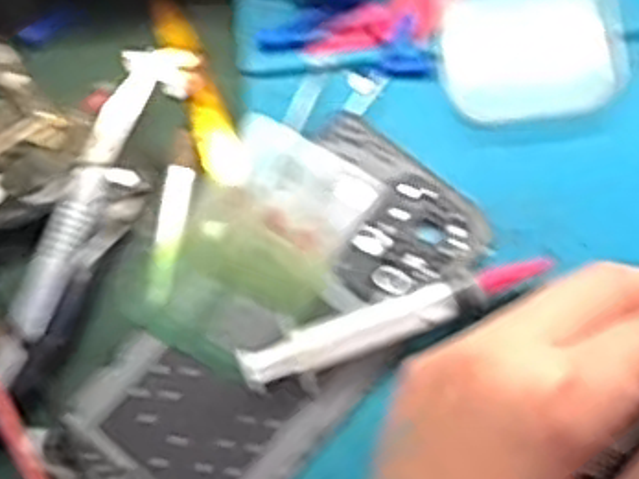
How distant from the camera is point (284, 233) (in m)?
0.361

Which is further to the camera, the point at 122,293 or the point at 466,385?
the point at 122,293

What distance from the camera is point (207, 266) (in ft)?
1.176

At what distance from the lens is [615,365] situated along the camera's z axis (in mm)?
267

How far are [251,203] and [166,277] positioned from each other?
0.039m

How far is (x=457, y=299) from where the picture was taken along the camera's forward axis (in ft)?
1.116

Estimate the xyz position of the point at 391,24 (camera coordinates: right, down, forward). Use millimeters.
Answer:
(27, -79, 388)

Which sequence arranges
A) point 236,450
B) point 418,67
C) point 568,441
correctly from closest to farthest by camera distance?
point 568,441, point 236,450, point 418,67

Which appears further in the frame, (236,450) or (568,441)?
(236,450)

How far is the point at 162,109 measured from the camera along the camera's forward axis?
394 mm

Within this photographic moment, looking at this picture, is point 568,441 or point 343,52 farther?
point 343,52

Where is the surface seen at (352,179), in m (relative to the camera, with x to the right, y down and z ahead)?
(0.012, -0.021, 0.366)

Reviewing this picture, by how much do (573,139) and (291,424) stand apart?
0.142 m

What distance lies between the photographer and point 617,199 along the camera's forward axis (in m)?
0.361

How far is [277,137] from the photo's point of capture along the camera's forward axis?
374 millimetres

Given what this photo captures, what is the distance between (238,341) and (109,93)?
117 millimetres

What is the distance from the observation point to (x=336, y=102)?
1.243 feet

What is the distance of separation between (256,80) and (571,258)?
134mm

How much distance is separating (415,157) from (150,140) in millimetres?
98

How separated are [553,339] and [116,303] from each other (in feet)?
0.517

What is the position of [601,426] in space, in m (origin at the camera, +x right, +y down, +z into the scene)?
(0.071, 0.047, 0.257)

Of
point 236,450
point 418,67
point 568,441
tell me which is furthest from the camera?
point 418,67

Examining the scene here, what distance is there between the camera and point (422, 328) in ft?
1.112
